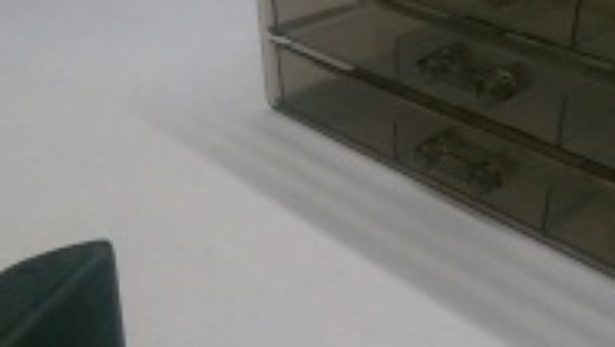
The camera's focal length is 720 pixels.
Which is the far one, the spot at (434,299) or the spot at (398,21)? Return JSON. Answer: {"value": "spot at (398,21)"}
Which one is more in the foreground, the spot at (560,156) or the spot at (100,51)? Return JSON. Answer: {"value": "spot at (560,156)"}
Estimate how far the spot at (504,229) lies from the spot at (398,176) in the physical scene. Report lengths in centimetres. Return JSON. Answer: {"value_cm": 5.2}
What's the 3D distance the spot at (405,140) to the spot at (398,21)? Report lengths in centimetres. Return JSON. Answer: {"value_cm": 4.6}
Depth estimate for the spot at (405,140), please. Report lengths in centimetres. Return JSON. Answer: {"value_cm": 28.0}
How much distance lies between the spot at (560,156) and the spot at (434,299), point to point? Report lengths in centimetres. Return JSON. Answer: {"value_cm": 6.1}
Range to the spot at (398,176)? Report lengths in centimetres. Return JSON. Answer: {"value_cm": 28.9}
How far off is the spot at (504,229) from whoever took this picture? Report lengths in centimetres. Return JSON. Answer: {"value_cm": 25.4}
